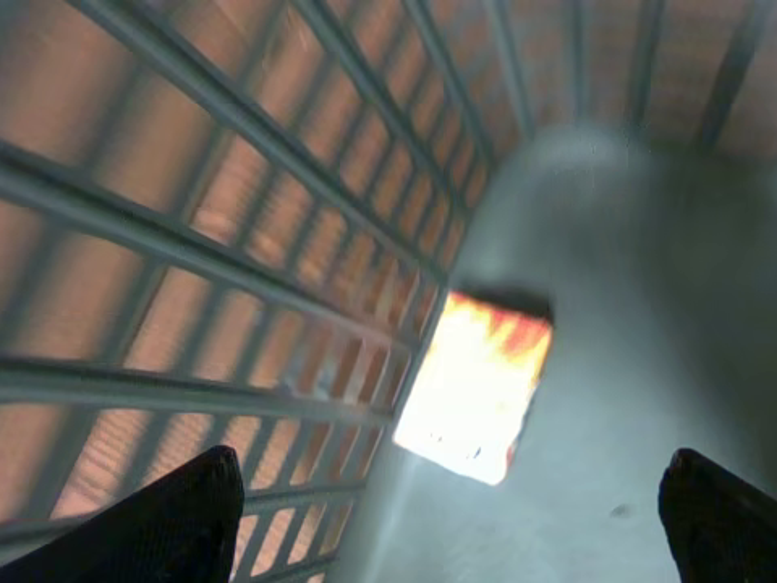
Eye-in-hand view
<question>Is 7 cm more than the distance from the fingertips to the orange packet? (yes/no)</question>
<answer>No.</answer>
